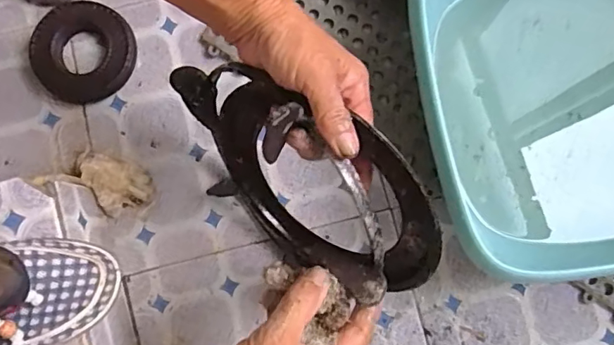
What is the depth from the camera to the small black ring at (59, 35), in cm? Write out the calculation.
Edges: (28, 52), (137, 52)
True size parallel to the image plane ≈ 12.0 cm
Size in the image = 137 − 28 = 109 px
Focal length ≈ 520 px
Depth = focal length × true size / size in the image = 520 × 12.0 / 109 = 57.2 cm
